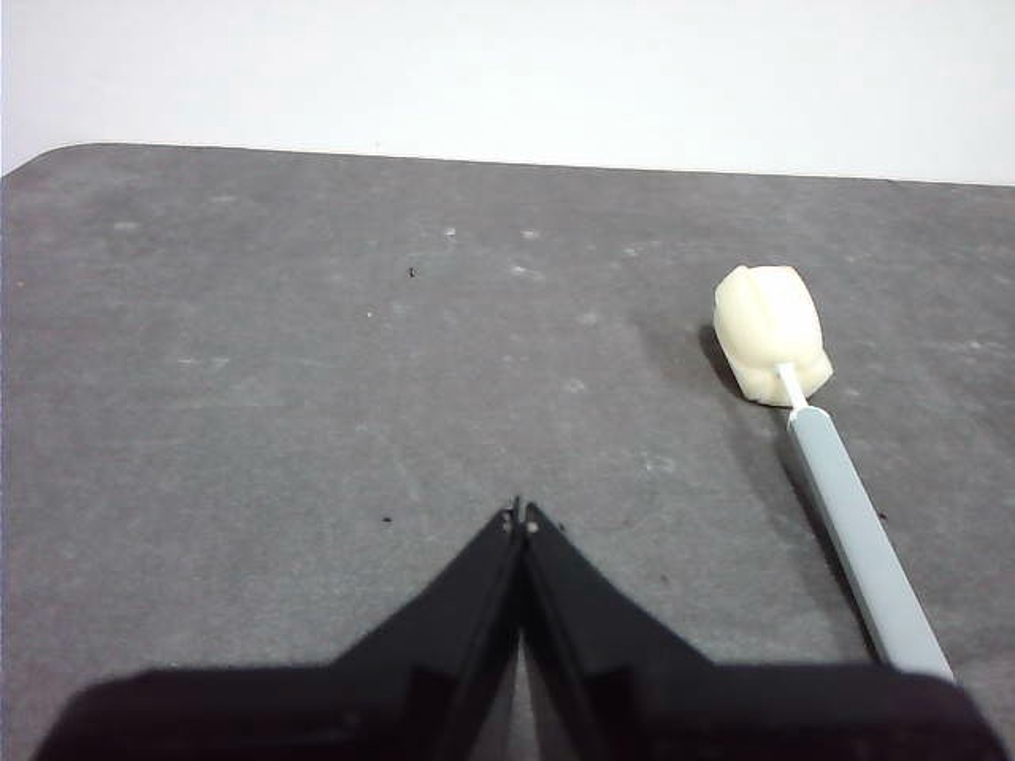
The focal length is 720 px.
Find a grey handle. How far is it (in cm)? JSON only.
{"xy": [900, 630], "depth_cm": 25.3}
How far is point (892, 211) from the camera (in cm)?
68.4
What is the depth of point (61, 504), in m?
0.285
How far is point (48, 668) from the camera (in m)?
0.226
